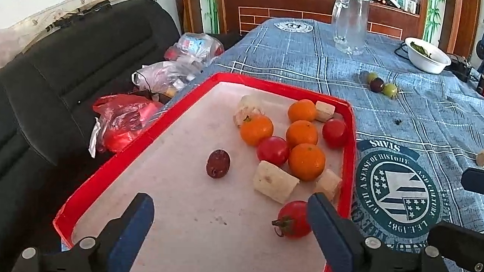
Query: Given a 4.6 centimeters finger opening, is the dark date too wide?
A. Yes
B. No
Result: B
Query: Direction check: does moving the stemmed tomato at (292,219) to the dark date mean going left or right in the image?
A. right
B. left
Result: B
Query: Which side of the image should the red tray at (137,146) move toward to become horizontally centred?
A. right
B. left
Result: A
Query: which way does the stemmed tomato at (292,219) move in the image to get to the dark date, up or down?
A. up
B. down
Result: A
